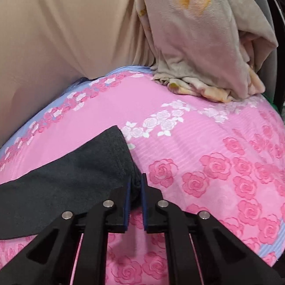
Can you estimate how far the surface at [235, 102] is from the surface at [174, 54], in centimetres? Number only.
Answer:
21.6
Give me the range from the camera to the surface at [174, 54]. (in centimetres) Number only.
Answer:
32.0
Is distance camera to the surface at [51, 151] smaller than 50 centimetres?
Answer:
Yep
